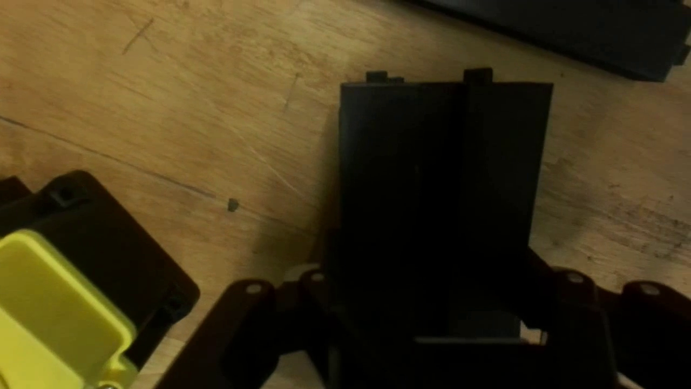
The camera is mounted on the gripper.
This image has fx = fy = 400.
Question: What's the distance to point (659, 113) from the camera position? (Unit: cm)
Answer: The scene depth at point (659, 113) is 16.3 cm.

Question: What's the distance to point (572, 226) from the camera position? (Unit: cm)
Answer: The scene depth at point (572, 226) is 17.8 cm.

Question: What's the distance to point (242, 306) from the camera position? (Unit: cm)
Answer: The scene depth at point (242, 306) is 10.5 cm.

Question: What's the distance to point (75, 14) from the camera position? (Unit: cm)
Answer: The scene depth at point (75, 14) is 15.2 cm.

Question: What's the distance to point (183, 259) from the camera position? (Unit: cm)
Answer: The scene depth at point (183, 259) is 18.4 cm.

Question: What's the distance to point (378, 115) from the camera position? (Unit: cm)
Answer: The scene depth at point (378, 115) is 12.7 cm.

